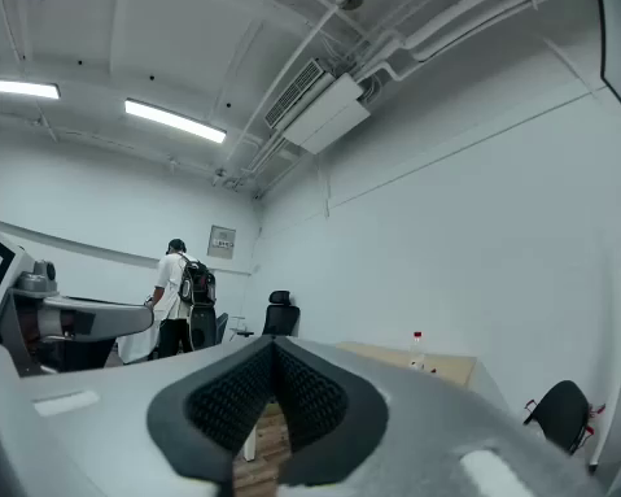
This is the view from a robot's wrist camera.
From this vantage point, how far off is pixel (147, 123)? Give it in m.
1.79 m
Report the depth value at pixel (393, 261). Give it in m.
1.53 m
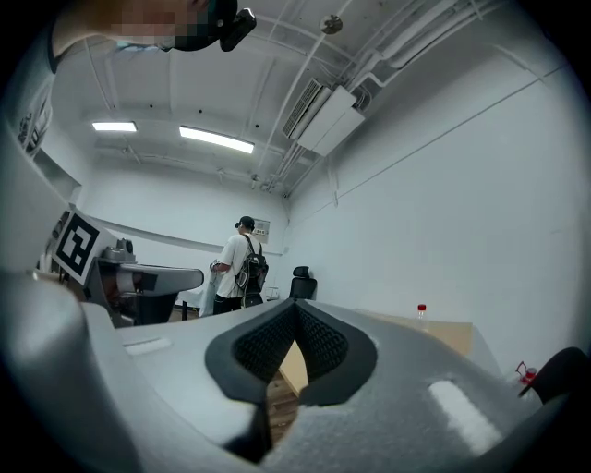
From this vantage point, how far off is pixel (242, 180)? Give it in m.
2.91 m
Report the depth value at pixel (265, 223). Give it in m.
3.04 m
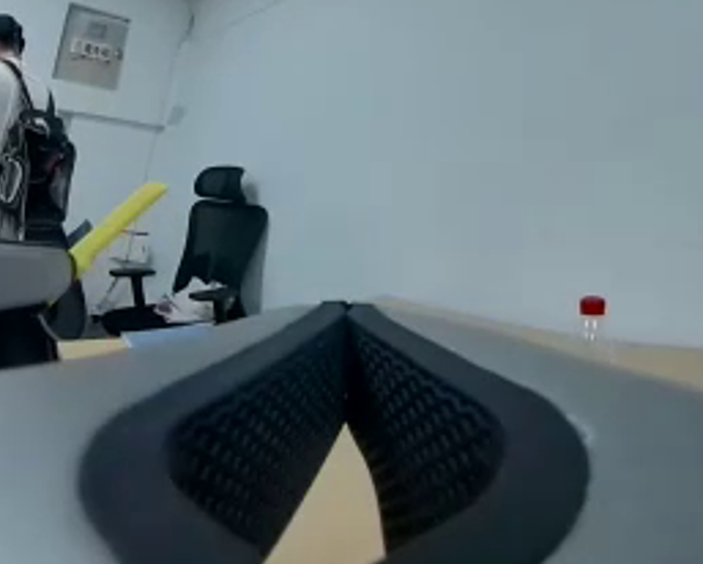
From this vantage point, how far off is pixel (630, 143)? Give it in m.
0.87 m
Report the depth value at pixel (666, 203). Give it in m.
0.84 m
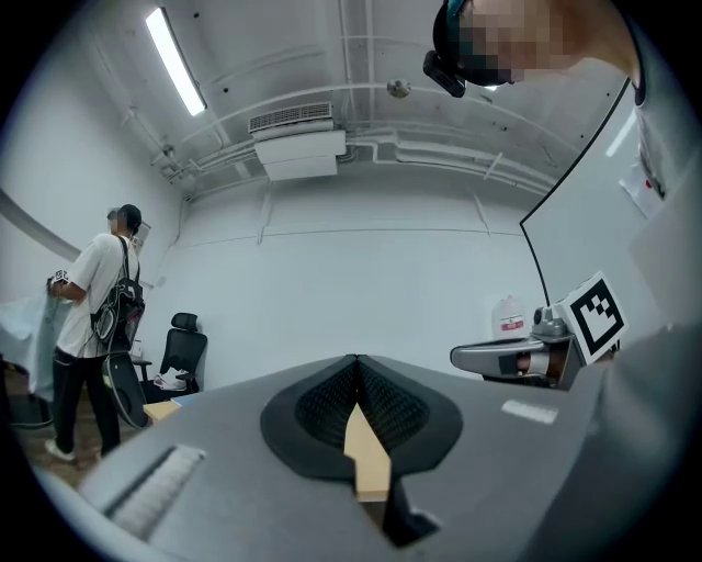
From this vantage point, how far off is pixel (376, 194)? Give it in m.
1.78 m
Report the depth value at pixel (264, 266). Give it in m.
1.49 m
